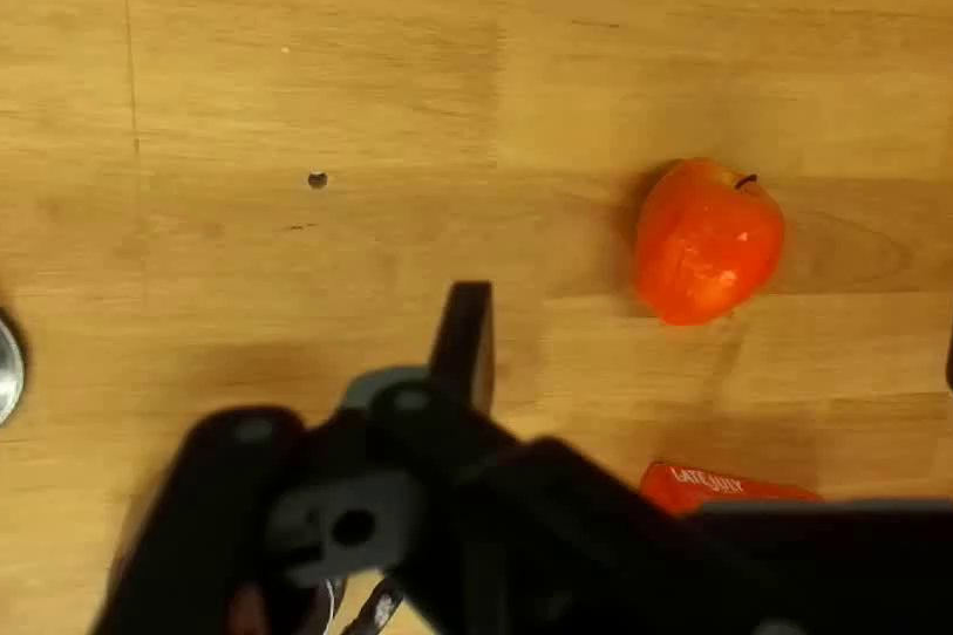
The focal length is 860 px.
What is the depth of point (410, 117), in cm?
42.4
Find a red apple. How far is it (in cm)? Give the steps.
Location: (700, 255)
Edge pixels: (709, 158), (709, 322)
Apparent span = 322 − 158 = 164 px
True span ≈ 8.5 cm
Distance = focal length × true span / apparent span = 860 × 8.5 / 164 = 44.6 cm
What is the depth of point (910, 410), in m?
0.59
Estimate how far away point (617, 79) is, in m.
0.45
